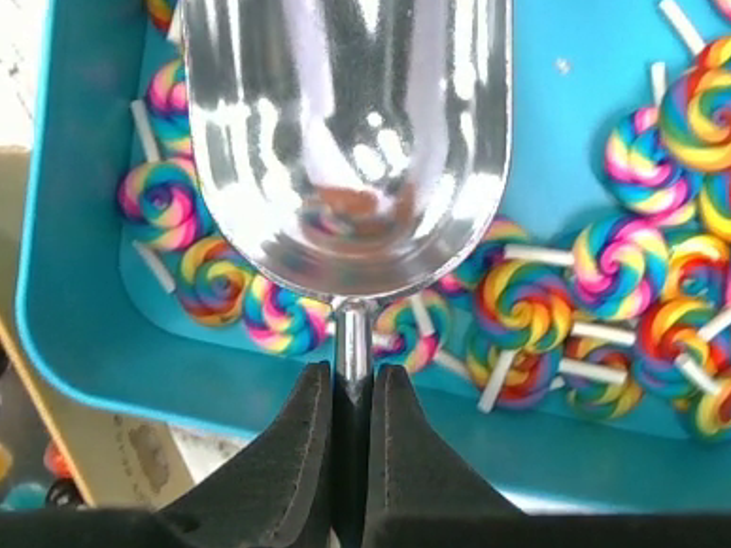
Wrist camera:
(1) What is the distance between the camera and the spot at pixel (493, 286) in cm? Roughly is fine. Reply in plain English.
Solution: It's 19 centimeters away.
(2) Estimate the distance that separates the spot at pixel (529, 411) and the spot at pixel (493, 286). Give it in cm. Roughly is fine. Reply in plain English.
Solution: The distance is about 4 centimeters.
(3) What's the range from the camera to the spot at pixel (688, 17) in cm? Roughly is fine. Reply in plain English.
Solution: The depth is 18 centimeters.
(4) Depth of the spot at pixel (552, 199) from the viewer in cm? Roughly is fine. Reply in plain English.
Solution: Depth: 20 centimeters.
(5) Work out how far the spot at pixel (522, 10) is from the camera's viewpoint. Give it in cm. Roughly is fine. Reply in plain English.
Solution: 19 centimeters or so.
(6) Depth of the spot at pixel (529, 411) minus depth of the spot at pixel (722, 137) in cm? Roughly is fine. Reply in plain English.
Solution: 3 centimeters farther.
